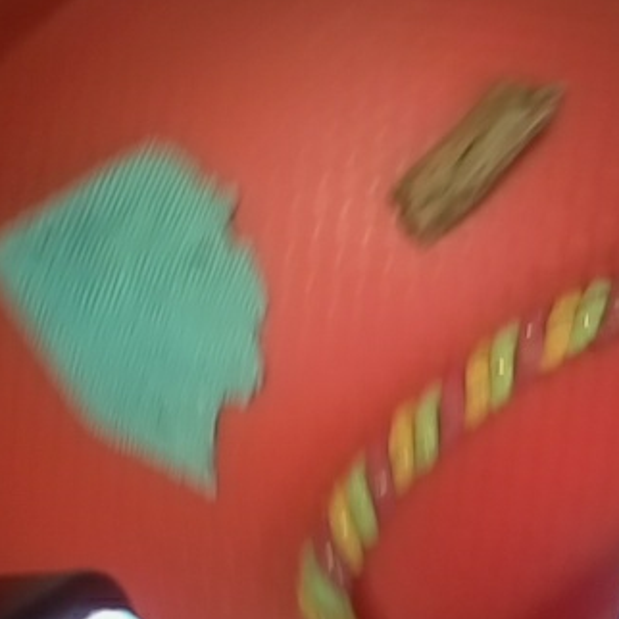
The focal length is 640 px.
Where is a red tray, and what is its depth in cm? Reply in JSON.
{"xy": [300, 52], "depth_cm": 20.4}
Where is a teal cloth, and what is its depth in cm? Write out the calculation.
Pixel: (125, 275)
Edges: (64, 391), (255, 258)
Apparent span = √((255 − 64)² + (391 − 258)²) = 233 px
Actual span ≈ 7.8 cm
Distance = focal length × actual span / apparent span = 640 × 7.8 / 233 = 21.4 cm
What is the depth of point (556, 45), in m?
0.204
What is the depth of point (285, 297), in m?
0.208
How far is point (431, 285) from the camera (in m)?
0.208
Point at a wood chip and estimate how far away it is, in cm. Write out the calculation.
Pixel: (458, 173)
Edges: (404, 227), (544, 87)
Apparent span = √((544 − 404)² + (227 − 87)²) = 198 px
Actual span ≈ 6.3 cm
Distance = focal length × actual span / apparent span = 640 × 6.3 / 198 = 20.4 cm
